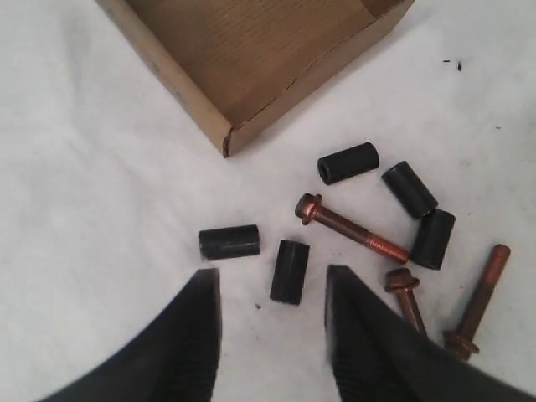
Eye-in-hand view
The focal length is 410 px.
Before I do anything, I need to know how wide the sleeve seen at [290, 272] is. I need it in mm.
about 17 millimetres
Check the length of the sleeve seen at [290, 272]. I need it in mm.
about 35 millimetres
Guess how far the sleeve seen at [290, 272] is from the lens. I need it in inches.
about 9.2 inches
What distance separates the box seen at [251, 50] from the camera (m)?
about 0.263 metres
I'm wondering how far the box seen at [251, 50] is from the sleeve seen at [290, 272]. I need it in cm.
about 14.0 centimetres
